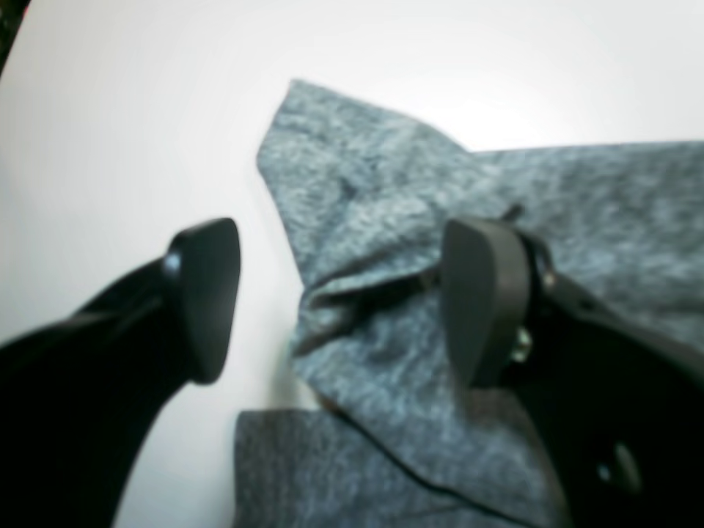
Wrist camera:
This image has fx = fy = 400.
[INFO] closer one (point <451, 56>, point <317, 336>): point <317, 336>
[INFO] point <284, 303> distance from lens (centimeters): 15.1
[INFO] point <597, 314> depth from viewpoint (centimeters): 6.9
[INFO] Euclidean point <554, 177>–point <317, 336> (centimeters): 8.7
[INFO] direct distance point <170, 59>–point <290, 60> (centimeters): 8.5
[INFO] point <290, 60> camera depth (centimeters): 18.6
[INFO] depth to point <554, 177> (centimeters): 11.8
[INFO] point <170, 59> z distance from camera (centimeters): 22.3
